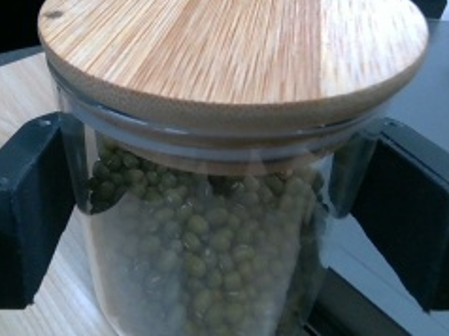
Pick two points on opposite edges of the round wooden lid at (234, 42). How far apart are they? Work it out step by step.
Real size ≈ 6.0 cm
Opposite edges: (42, 42), (427, 42)
Apparent size = 427 - 42 = 385 px
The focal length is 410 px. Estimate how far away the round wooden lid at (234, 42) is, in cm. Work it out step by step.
Distance = focal length × real size / apparent size = 410 × 6.0 / 385 = 6.4 cm
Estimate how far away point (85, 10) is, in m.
0.073
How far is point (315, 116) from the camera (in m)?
0.053
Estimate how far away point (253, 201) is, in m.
0.061
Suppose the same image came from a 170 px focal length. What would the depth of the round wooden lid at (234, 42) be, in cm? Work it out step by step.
Distance = focal length × real size / apparent size = 170 × 6.0 / 385 = 2.6 cm
